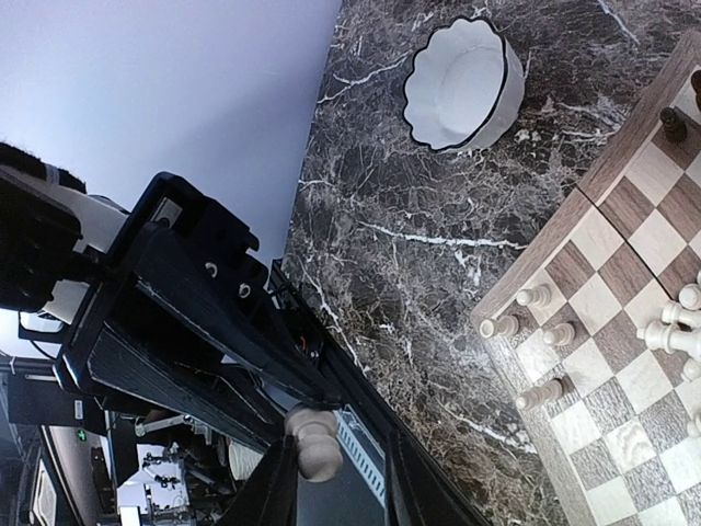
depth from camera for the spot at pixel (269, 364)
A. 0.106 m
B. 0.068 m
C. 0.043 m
A
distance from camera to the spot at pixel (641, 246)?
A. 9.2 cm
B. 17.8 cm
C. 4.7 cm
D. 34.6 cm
B
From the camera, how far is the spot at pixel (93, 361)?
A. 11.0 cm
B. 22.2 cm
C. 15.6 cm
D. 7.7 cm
A
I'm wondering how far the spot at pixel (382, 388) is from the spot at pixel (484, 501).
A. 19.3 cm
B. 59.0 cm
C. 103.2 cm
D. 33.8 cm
A
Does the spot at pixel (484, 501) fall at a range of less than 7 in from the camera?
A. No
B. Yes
A
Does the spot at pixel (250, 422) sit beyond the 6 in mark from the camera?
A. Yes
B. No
B
